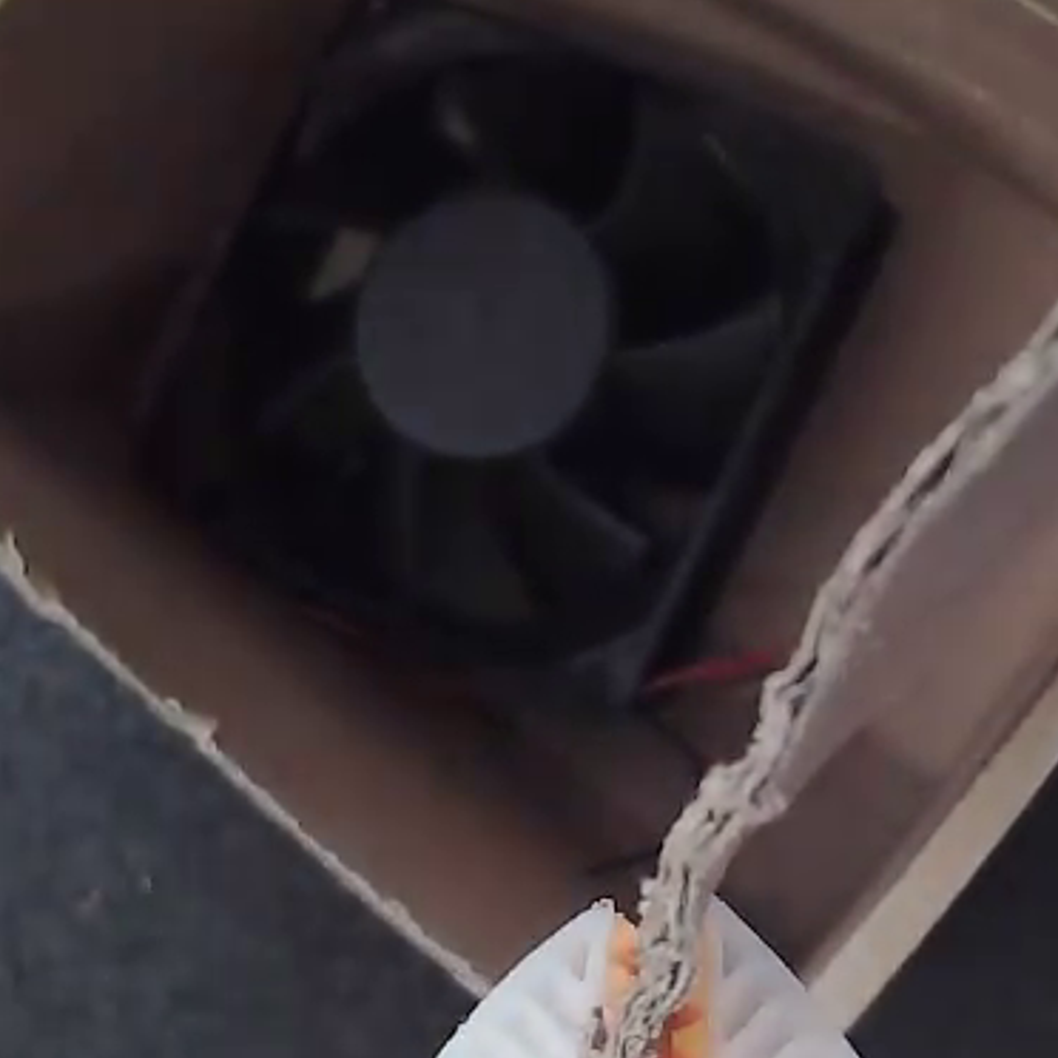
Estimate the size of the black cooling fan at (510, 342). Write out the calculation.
Physical span ~ 9.9 cm
Edges: (375, 634), (634, 77)
Span in pixels = sqrt((634 - 375)**2 + (634 - 77)**2) = 614 px
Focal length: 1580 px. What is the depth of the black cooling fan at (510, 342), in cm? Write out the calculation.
Distance from the camera = focal length * physical span / span in pixels = 1580 * 9.9 / 614 = 25.5 cm
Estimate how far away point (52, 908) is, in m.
0.29
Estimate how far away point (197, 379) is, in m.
0.25
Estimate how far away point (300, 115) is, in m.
0.24
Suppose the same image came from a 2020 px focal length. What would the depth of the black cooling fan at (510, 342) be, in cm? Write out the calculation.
Distance from the camera = focal length * physical span / span in pixels = 2020 * 9.9 / 614 = 32.6 cm
